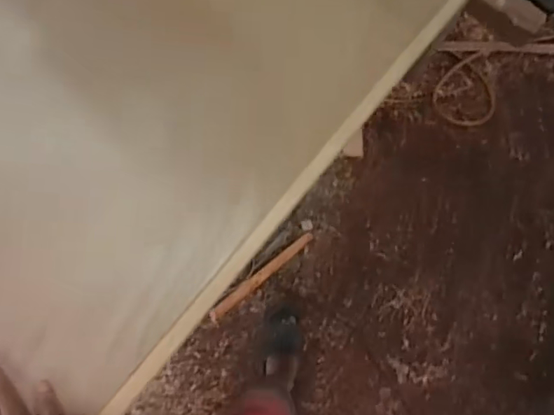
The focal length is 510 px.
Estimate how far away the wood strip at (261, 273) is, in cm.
152.7
